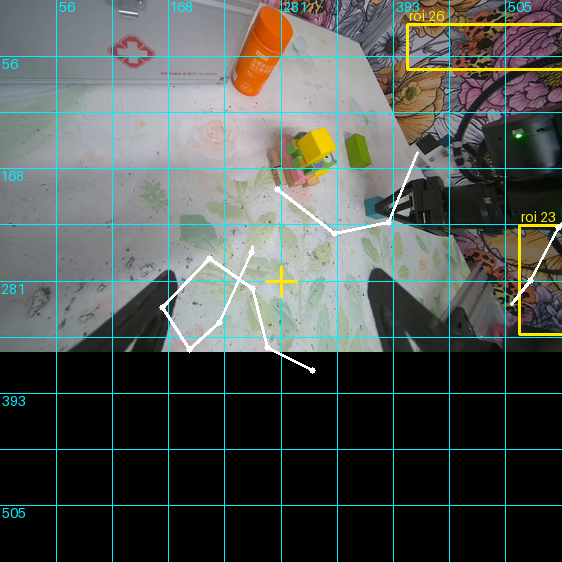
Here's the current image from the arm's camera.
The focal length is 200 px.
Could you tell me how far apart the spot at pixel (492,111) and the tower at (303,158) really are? 57.5 cm
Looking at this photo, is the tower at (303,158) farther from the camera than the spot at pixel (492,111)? no
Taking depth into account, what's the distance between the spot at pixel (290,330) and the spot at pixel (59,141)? 30.8 cm
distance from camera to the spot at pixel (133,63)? 22.0 cm
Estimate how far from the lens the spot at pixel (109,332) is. 6.1 cm
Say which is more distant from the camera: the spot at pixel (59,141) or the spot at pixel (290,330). the spot at pixel (290,330)
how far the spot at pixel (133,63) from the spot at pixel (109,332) 24.8 cm
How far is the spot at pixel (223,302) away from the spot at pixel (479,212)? 32.5 cm
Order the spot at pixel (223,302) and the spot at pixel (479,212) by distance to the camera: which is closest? the spot at pixel (223,302)
